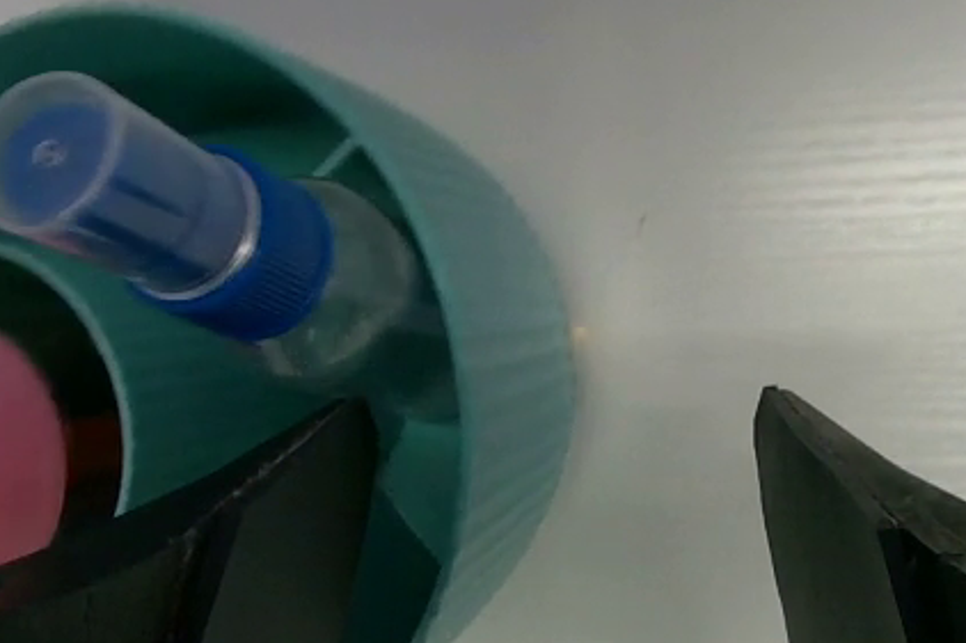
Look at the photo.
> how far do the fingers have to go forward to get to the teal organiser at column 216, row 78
7.9 centimeters
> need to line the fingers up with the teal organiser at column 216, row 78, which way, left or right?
Left
